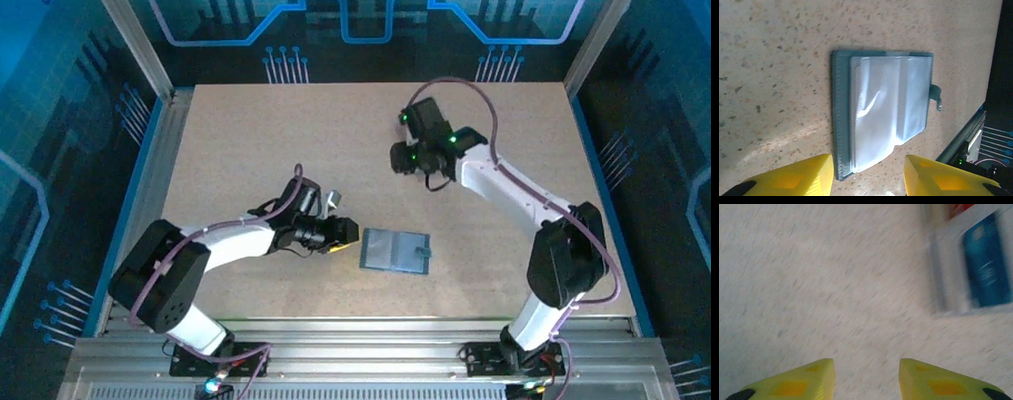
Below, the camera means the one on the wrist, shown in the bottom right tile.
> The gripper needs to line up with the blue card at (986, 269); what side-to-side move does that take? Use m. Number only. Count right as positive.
+0.116
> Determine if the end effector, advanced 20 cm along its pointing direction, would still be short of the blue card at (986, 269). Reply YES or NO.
NO.
